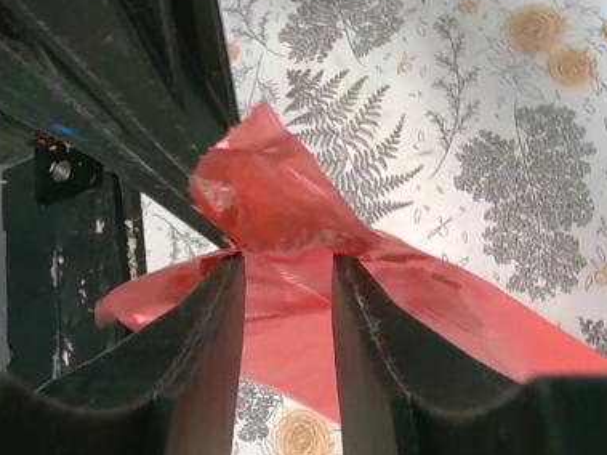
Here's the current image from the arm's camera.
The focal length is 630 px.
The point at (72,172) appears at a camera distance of 0.565 meters.
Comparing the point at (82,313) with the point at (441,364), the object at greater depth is the point at (82,313).
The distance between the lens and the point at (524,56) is 0.438 meters.
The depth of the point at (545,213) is 0.406 meters.
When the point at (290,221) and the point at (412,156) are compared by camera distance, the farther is the point at (412,156).
